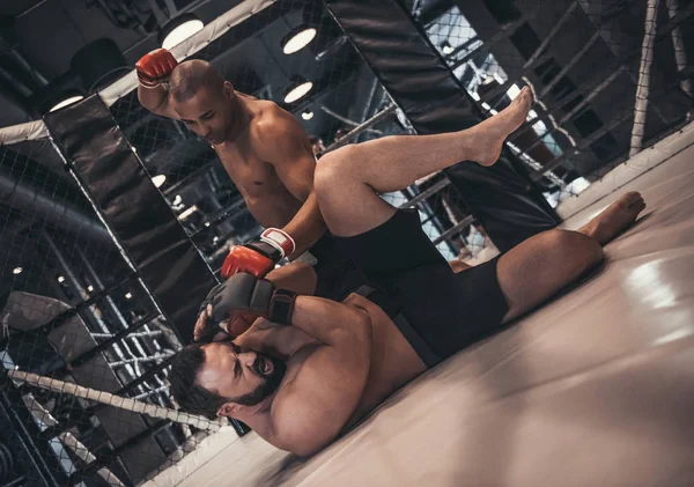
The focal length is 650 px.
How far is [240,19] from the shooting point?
2998 millimetres

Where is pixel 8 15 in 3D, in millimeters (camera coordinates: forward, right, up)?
(4711, -2462, 1658)

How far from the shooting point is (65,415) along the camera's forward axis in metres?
4.81

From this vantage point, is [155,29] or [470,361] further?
[155,29]

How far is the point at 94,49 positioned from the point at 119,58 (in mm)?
172

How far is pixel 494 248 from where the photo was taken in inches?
123

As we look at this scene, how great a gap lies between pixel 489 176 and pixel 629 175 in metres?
0.63

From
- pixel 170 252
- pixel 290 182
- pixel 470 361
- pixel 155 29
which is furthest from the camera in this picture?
pixel 155 29

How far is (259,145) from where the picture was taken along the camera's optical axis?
6.95 feet

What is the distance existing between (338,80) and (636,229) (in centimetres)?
672

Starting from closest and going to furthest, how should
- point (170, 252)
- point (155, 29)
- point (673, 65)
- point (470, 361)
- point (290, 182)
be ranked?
point (470, 361)
point (290, 182)
point (170, 252)
point (673, 65)
point (155, 29)

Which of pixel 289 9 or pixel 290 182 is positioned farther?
pixel 289 9

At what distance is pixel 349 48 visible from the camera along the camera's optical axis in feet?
24.0

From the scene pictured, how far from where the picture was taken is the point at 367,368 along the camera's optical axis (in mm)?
1580

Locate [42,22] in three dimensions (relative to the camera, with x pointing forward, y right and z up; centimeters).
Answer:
(525, -247, 179)

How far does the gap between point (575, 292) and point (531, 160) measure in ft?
9.28

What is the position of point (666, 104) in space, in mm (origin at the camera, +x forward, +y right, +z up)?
(4113, 2032, 882)

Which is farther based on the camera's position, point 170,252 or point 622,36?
point 622,36

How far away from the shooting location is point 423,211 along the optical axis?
582 cm

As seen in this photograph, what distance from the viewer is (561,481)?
2.20 ft

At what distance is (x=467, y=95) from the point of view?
285 centimetres

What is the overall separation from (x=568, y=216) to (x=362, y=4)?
133 centimetres

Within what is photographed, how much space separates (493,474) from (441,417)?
14.5 inches
